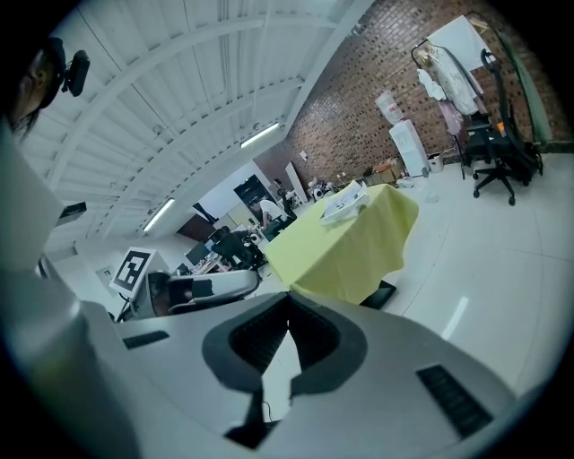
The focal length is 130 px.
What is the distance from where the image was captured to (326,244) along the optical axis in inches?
18.57

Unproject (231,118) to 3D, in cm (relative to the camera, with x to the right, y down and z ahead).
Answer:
(-116.2, -232.0, 234.9)

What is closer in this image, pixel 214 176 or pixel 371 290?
pixel 371 290

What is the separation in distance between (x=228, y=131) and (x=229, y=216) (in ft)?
12.86

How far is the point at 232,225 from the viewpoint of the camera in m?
6.00

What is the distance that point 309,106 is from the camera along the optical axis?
262.0cm

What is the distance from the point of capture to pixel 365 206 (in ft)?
1.62

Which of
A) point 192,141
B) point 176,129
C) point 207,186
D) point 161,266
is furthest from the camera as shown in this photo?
point 207,186

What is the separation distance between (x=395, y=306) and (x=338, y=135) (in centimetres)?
330.1

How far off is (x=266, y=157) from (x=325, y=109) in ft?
16.13

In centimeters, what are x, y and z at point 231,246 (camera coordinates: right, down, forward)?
(-91.2, 34.1, 218.3)

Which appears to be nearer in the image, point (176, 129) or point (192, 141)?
point (176, 129)

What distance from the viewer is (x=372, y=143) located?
212.5 cm

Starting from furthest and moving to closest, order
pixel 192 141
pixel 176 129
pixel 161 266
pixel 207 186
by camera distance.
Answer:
1. pixel 207 186
2. pixel 161 266
3. pixel 192 141
4. pixel 176 129

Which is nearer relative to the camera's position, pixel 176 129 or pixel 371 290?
pixel 371 290

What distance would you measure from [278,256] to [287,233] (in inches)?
10.00

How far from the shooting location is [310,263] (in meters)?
0.45

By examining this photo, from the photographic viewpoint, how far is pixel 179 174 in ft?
8.94

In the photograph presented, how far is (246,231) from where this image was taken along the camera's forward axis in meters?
2.52

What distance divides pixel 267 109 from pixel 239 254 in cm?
361.1

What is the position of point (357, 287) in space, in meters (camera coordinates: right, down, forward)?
(0.282, 0.240, 0.476)

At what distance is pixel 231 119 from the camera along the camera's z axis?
2384 mm

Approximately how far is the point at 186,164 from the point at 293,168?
384.1 centimetres
